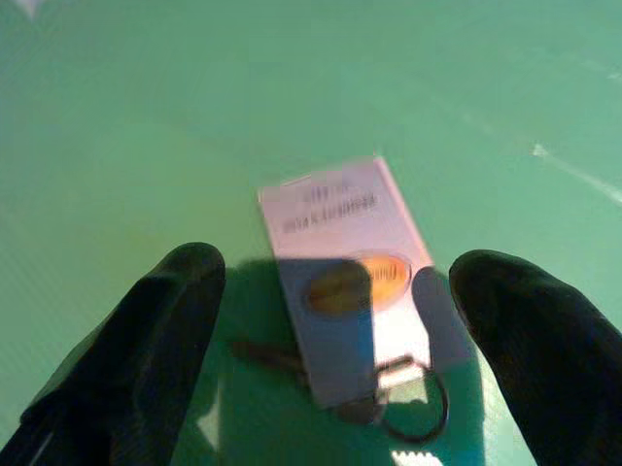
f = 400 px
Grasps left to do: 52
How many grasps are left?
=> There are 52 grasps left to do.
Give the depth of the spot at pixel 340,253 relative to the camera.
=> About 0.130m.
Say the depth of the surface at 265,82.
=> About 0.175m.
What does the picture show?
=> Two dark gripper fingers are on either side of a pale rectangular item with an orange oval, next to a dark object with a ring, on a green surface.
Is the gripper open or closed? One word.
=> Open
